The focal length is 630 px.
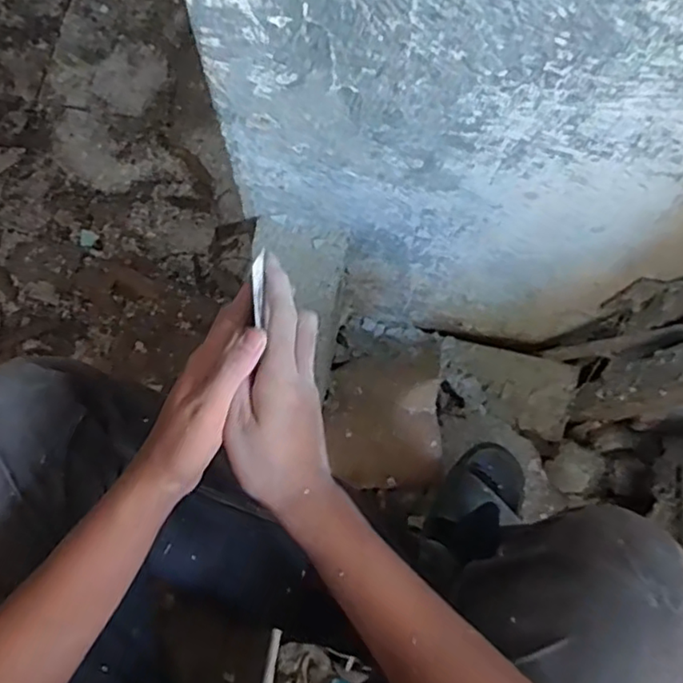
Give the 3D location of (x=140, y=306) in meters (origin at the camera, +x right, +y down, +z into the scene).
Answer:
(-0.405, -0.070, 1.250)

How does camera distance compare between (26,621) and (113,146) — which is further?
(113,146)

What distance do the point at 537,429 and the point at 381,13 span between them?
2.488 ft

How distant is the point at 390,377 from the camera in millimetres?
924

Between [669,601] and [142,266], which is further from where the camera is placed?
[142,266]

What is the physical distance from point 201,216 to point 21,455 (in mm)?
882

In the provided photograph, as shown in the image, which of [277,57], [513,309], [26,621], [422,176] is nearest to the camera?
[26,621]

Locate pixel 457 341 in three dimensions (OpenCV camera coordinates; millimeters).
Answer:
(186, 1, 1008)

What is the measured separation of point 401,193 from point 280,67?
7.65 inches

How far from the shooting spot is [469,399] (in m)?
0.97

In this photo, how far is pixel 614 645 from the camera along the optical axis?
0.38 meters

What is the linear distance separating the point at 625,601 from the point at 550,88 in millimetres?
334

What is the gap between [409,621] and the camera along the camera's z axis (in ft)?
1.21

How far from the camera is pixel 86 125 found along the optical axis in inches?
53.04

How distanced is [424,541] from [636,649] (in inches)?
9.67

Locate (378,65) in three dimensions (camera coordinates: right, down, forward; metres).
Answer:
(0.026, -0.192, 0.435)

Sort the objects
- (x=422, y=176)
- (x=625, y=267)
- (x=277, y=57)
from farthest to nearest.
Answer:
(x=625, y=267) > (x=422, y=176) > (x=277, y=57)

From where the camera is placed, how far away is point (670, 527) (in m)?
0.81

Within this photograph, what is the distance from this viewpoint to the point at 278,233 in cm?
68.8

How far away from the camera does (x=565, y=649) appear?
1.261ft

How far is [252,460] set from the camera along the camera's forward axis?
1.300 ft

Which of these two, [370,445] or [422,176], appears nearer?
[422,176]

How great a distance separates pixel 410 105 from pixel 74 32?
1.26 m
